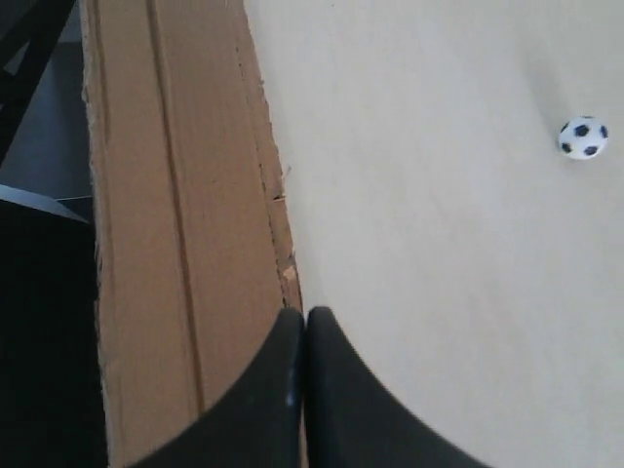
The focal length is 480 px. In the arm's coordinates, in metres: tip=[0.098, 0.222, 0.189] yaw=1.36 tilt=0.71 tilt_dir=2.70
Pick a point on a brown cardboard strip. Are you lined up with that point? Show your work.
Brown cardboard strip: at (180, 224)
Spot straight below the gripper: (239, 364)
Gap right in the image ≈ -0.044 m
Gap up in the image ≈ 0.085 m
Image right, in the arm's axes = (cos(yaw), sin(yaw)) = (cos(1.36), sin(1.36)) = (0.209, 0.978)
Image up, in the arm's axes = (-sin(yaw), cos(yaw)) = (-0.978, 0.209)
Move = gap right × image right + gap up × image up = -0.044 × (0.209, 0.978) + 0.085 × (-0.978, 0.209) = (-0.092, -0.025) m
Target = tip + move = (0.098, 0.222) + (-0.092, -0.025) = (0.006, 0.197) m
Length of the move = √((-0.092)² + (-0.025)²) = 0.095 m
Lined up (within 0.02 m)? 0.095 ≥ 0.02, so no
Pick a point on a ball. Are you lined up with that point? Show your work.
Ball: at (584, 136)
Spot straight below the gripper: (239, 364)
Gap right in the image ≈ 0.291 m
Gap up in the image ≈ 0.197 m
Image right, in the arm's axes = (cos(yaw), sin(yaw)) = (cos(1.36), sin(1.36)) = (0.209, 0.978)
Image up, in the arm's axes = (-sin(yaw), cos(yaw)) = (-0.978, 0.209)
Move = gap right × image right + gap up × image up = 0.291 × (0.209, 0.978) + 0.197 × (-0.978, 0.209) = (-0.132, 0.326) m
Target = tip + move = (0.098, 0.222) + (-0.132, 0.326) = (-0.034, 0.548) m
Length of the move = √((-0.132)² + 0.326²) = 0.352 m
Lined up (within 0.02 m)? 0.352 ≥ 0.02, so no
